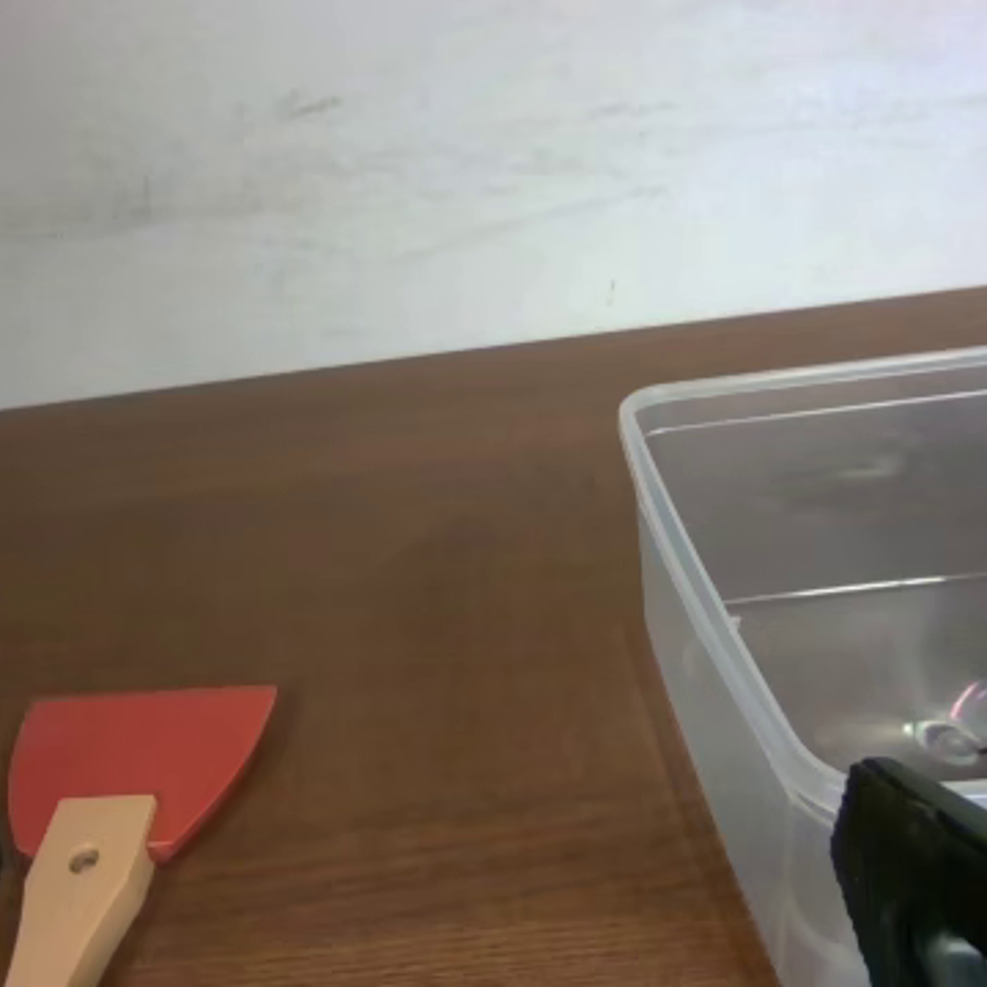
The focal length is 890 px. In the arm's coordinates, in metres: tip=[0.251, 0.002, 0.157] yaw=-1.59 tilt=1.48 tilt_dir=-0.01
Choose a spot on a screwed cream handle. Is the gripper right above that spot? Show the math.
Screwed cream handle: at (86, 881)
Spot straight below the gripper: below the image
Offset right in the image ≈ -0.119 m
Offset up in the image ≈ 0.106 m
Image right, in the arm's axes = (cos(yaw), sin(yaw)) = (cos(-1.59), sin(-1.59)) = (-0.019, -1.000)
Image up, in the arm's axes = (-sin(yaw), cos(yaw)) = (1.000, -0.019)
Move = offset right × image right + offset up × image up = -0.119 × (-0.019, -1.000) + 0.106 × (1.000, -0.019) = (0.108, 0.117) m
Goal = tip + move = (0.251, 0.002) + (0.108, 0.117) = (0.359, 0.119) m
Distance to move = √(0.108² + 0.117²) = 0.159 m
Lined up (within 0.02 m)? 0.159 ≥ 0.02, so no
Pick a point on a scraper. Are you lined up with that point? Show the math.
Scraper: at (130, 758)
Spot straight below the gripper: below the image
Offset right in the image ≈ -0.120 m
Offset up in the image ≈ 0.156 m
Image right, in the arm's axes = (cos(yaw), sin(yaw)) = (cos(-1.59), sin(-1.59)) = (-0.019, -1.000)
Image up, in the arm's axes = (-sin(yaw), cos(yaw)) = (1.000, -0.019)
Move = offset right × image right + offset up × image up = -0.120 × (-0.019, -1.000) + 0.156 × (1.000, -0.019) = (0.158, 0.117) m
Goal = tip + move = (0.251, 0.002) + (0.158, 0.117) = (0.409, 0.119) m
Distance to move = √(0.158² + 0.117²) = 0.197 m
Lined up (within 0.02 m)? 0.197 ≥ 0.02, so no
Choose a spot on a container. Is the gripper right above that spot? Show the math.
Container: at (917, 511)
Spot straight below the gripper: below the image
Offset right in the image ≈ 0.181 m
Offset up in the image ≈ 0.230 m
Image right, in the arm's axes = (cos(yaw), sin(yaw)) = (cos(-1.59), sin(-1.59)) = (-0.019, -1.000)
Image up, in the arm's axes = (-sin(yaw), cos(yaw)) = (1.000, -0.019)
Move = offset right × image right + offset up × image up = 0.181 × (-0.019, -1.000) + 0.230 × (1.000, -0.019) = (0.227, -0.185) m
Goal = tip + move = (0.251, 0.002) + (0.227, -0.185) = (0.478, -0.183) m
Distance to move = √(0.227² + (-0.185)²) = 0.293 m
Lined up (within 0.02 m)? 0.293 ≥ 0.02, so no
